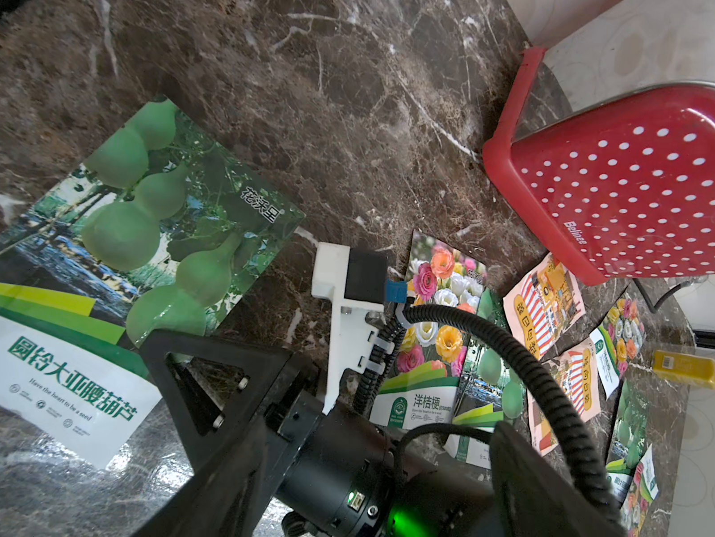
the green gourd-print seed packet located at (111, 260) forward distance from tips along the gripper's axis = 9.7 centimeters
the green gourd-print seed packet located at (111, 260) offset from gripper (L/R) = left by 15.5 centimeters
